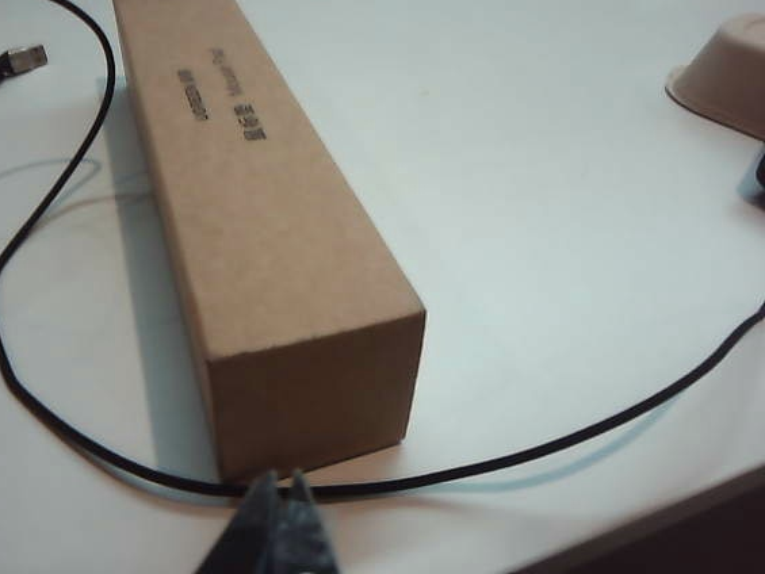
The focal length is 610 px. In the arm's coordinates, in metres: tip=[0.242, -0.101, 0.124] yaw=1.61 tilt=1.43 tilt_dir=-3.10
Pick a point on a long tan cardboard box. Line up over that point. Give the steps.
Long tan cardboard box: pixel (264, 222)
Spot straight below the gripper: below the picture
Gap right in the picture ≈ -0.017 m
Gap up in the picture ≈ 0.116 m
Picture right, in the arm's axes = (cos(yaw), sin(yaw)) = (cos(1.61), sin(1.61)) = (-0.039, 0.999)
Picture up, in the arm's axes = (-sin(yaw), cos(yaw)) = (-0.999, -0.039)
Move = gap right × picture right + gap up × picture up = -0.017 × (-0.039, 0.999) + 0.116 × (-0.999, -0.039) = (-0.115, -0.022) m
Target = tip + move = (0.242, -0.101) + (-0.115, -0.022) = (0.127, -0.123) m
Distance to move = √((-0.115)² + (-0.022)²) = 0.117 m
Lined up already (within 0.02 m)? 0.117 ≥ 0.02, so no
